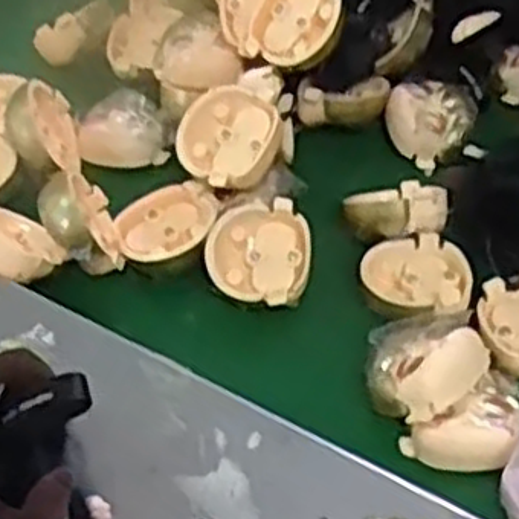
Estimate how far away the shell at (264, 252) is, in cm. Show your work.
Edges: (274, 198), (274, 307)
Actual size: about 5.0 cm
Size in pixels = 307 - 198 = 109 px
Focal length: about 1000 px
Distance from the camera = focal length * actual size / size in pixels = 1000 * 5.0 / 109 = 45.9 cm
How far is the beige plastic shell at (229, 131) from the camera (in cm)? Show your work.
Edges: (175, 137), (282, 137)
Actual size: about 5.1 cm
Size in pixels = 282 - 175 = 107 px
Distance from the camera = focal length * actual size / size in pixels = 1000 * 5.1 / 107 = 47.7 cm
